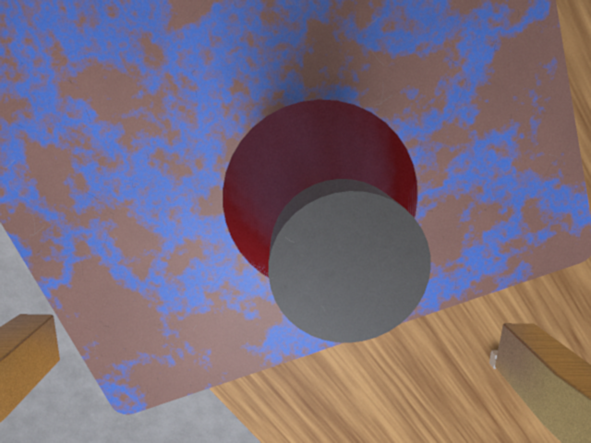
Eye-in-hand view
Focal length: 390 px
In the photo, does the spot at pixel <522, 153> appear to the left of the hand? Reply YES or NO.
NO
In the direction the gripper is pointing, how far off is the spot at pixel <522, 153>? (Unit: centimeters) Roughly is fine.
17 cm
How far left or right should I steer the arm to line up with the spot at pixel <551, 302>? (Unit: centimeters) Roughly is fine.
Right by 20 cm
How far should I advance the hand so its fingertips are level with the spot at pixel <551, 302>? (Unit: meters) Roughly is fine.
0.18 m
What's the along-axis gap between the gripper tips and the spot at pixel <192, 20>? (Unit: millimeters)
172 mm
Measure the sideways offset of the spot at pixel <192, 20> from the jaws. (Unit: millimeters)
Left by 54 mm
